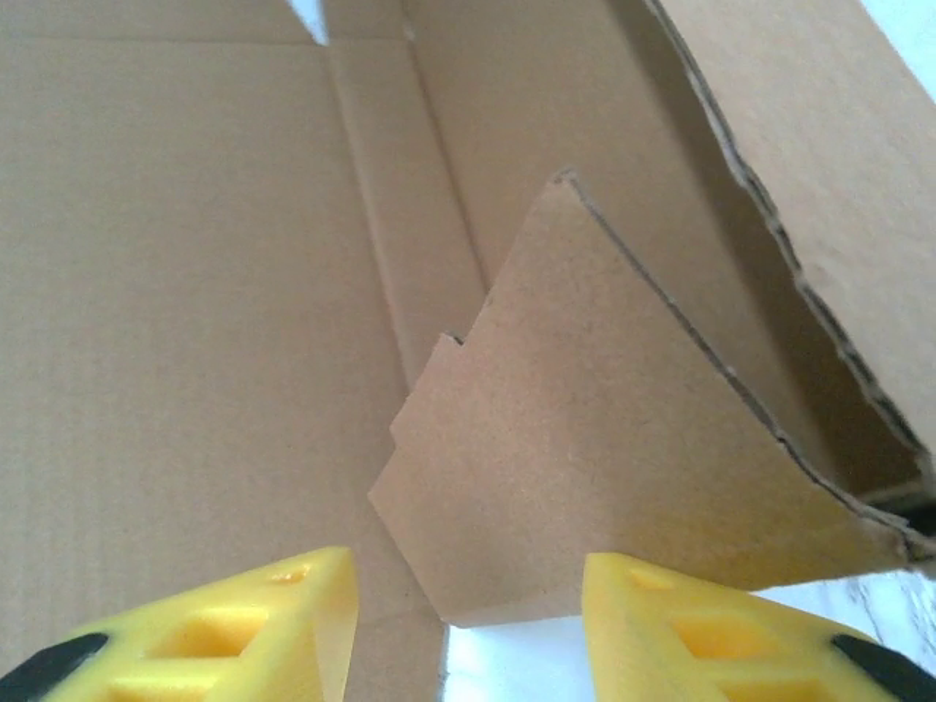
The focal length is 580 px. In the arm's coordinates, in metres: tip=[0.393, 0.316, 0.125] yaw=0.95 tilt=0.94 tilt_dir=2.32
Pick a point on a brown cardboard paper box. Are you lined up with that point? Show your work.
Brown cardboard paper box: at (190, 293)
Where the gripper would land, going straight down: (383, 616)
Gap right in the image ≈ -0.082 m
Gap up in the image ≈ 0.111 m
Image right, in the arm's axes = (cos(yaw), sin(yaw)) = (cos(0.95), sin(0.95)) = (0.582, 0.813)
Image up, in the arm's axes = (-sin(yaw), cos(yaw)) = (-0.813, 0.582)
Move = gap right × image right + gap up × image up = -0.082 × (0.582, 0.813) + 0.111 × (-0.813, 0.582) = (-0.138, -0.002) m
New position = tip + move = (0.393, 0.316) + (-0.138, -0.002) = (0.255, 0.314) m
Distance to move = √((-0.138)² + (-0.002)²) = 0.138 m
Lined up (within 0.02 m)? 0.138 ≥ 0.02, so no
